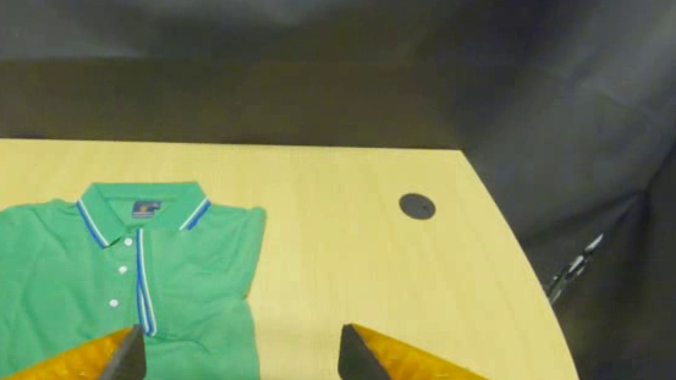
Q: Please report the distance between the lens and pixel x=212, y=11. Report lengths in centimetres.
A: 40.9 cm.
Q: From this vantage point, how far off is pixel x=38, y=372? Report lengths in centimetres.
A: 8.5 cm.
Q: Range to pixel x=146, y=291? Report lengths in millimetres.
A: 363 mm.
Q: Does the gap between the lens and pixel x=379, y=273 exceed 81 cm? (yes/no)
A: No.
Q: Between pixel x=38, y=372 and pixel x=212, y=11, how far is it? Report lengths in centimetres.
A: 45.4 cm.
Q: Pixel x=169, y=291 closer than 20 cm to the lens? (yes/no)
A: No.
